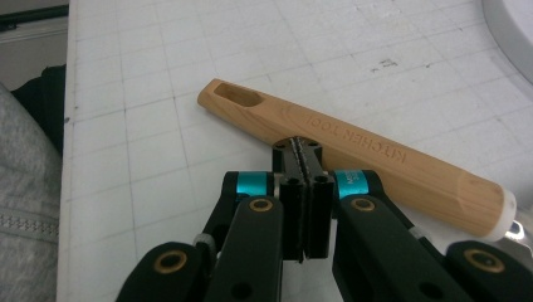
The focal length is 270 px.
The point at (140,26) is 0.0 cm above the table.
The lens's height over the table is 10.4 cm.
